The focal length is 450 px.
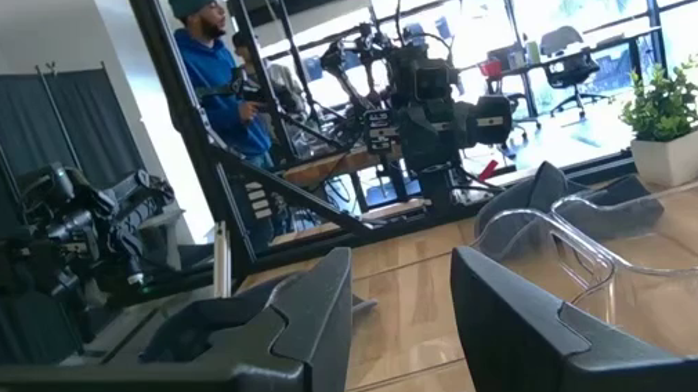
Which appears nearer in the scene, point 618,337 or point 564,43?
point 618,337

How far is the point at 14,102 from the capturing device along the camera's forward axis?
102.99 inches

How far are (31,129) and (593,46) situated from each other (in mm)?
4225

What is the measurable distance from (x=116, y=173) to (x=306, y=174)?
2.014 m

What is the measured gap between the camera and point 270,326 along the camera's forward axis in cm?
6.7

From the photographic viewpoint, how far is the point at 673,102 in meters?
0.570

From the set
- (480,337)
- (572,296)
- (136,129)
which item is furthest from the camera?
(136,129)

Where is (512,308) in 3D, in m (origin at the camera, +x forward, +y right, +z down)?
(0.073, 0.027, 0.019)

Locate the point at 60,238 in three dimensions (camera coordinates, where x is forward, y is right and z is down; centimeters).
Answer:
(63.3, -39.9, 5.8)

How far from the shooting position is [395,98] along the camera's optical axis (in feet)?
2.036

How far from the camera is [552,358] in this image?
0.060 metres

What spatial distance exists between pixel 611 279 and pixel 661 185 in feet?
0.876

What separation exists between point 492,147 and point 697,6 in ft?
13.770

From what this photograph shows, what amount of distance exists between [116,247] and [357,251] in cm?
38.0

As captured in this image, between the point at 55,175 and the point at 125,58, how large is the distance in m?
3.069

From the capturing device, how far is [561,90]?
393.8cm

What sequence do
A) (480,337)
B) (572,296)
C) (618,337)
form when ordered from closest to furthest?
(618,337), (480,337), (572,296)

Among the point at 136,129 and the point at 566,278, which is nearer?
the point at 566,278

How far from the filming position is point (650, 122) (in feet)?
1.928

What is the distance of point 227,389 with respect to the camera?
34mm

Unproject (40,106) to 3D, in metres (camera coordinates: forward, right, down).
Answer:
(2.759, -1.849, -0.536)

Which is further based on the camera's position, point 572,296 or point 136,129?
point 136,129

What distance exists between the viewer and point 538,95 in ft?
13.100
